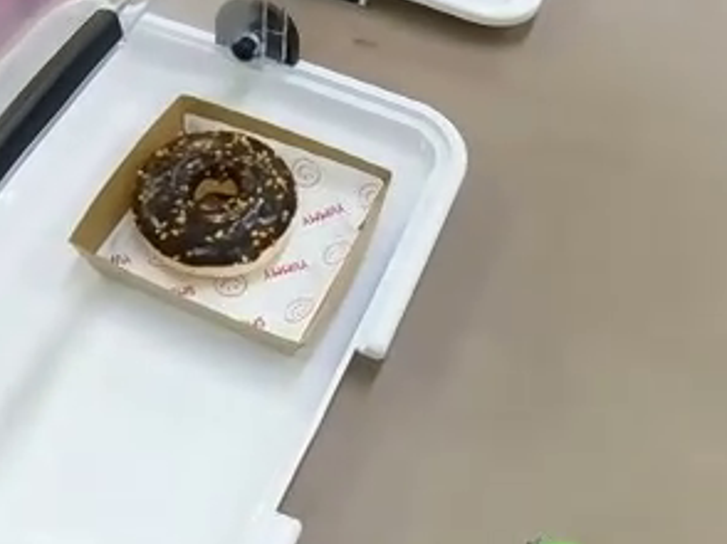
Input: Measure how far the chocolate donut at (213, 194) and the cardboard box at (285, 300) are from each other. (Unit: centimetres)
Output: 7.3
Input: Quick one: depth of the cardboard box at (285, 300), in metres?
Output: 0.495
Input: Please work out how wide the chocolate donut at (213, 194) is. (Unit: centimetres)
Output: 9.0
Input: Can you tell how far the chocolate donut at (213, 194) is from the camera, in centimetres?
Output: 50.4
